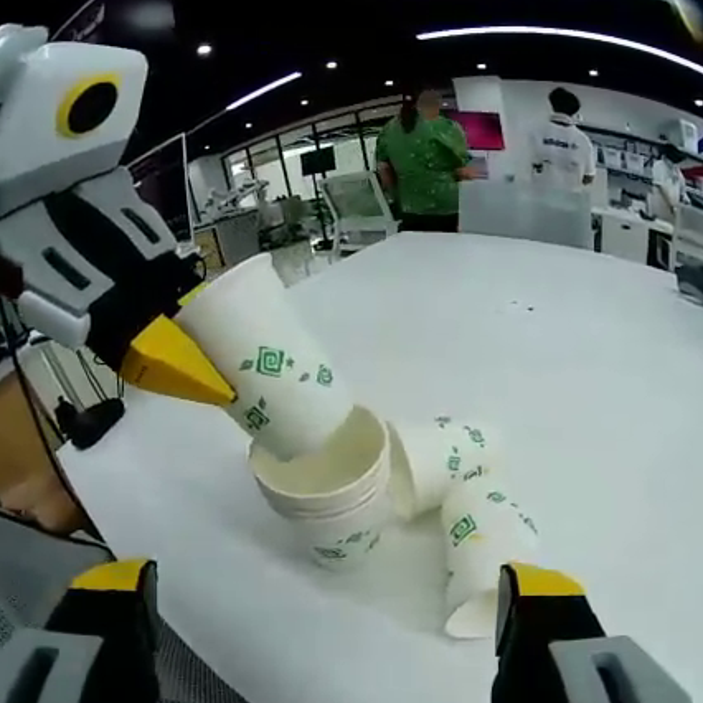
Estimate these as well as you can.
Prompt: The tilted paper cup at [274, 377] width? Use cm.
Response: 3.9cm

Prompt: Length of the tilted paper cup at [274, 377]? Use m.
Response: 0.084m

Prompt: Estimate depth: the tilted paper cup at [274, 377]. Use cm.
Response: 13.9cm

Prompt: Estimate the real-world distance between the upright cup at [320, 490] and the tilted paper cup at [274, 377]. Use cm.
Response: 6.2cm

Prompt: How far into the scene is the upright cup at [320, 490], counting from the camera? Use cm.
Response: 16.3cm

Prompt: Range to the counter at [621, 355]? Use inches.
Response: 13.5in

